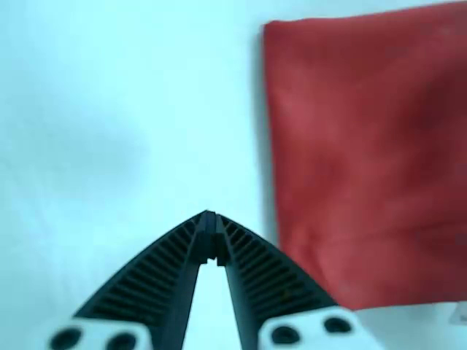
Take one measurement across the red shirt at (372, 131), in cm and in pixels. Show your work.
True size ≈ 16.3 cm
Endpoints: (364, 16), (386, 306)
Apparent size = √((386 − 364)² + (306 − 16)²) = 291 px
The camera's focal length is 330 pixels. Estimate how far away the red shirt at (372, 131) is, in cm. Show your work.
Distance = focal length × true size ÷ apparent size = 330 × 16.3 ÷ 291 = 18.5 cm
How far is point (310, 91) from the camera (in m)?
0.177
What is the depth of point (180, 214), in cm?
19.3
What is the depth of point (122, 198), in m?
0.192
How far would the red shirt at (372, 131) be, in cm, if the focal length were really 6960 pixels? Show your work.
Distance = focal length × true size ÷ apparent size = 6960 × 16.3 ÷ 291 = 389.9 cm
